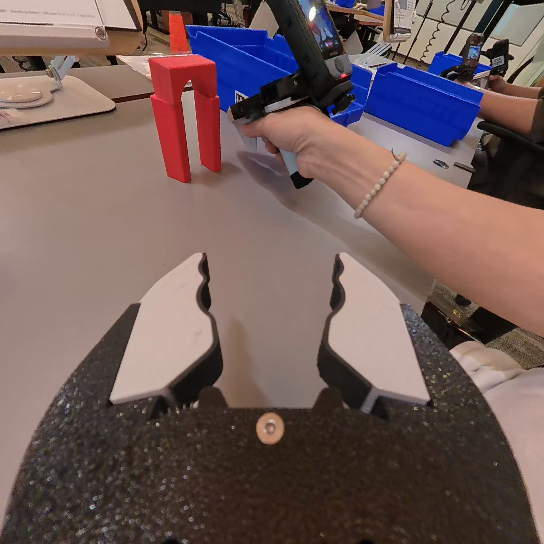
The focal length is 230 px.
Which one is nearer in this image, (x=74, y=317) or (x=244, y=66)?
(x=74, y=317)

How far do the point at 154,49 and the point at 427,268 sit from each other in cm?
422.3

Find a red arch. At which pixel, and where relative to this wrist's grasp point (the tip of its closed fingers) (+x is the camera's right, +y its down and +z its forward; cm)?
(186, 79), offset (-8.5, -18.1, 8.4)

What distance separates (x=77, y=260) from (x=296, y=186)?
0.256 m

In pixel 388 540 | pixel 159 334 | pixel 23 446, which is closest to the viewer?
pixel 388 540

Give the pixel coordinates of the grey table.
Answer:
[87, 220]

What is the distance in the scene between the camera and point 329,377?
0.074 m

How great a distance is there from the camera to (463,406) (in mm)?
56

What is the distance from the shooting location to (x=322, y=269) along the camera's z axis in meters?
0.256

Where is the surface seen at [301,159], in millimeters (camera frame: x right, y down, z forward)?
(32, -123, 248)

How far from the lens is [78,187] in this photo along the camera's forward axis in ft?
0.881

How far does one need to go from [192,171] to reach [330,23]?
21.9 centimetres

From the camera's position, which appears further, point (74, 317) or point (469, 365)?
point (469, 365)

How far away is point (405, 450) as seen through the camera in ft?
0.150

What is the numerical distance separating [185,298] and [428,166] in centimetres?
56.4

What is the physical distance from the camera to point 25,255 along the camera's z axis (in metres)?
0.206

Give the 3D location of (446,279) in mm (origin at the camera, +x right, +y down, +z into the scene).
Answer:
(166, 7, 217)

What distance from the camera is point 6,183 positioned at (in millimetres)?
252

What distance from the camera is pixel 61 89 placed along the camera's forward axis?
1.294 feet
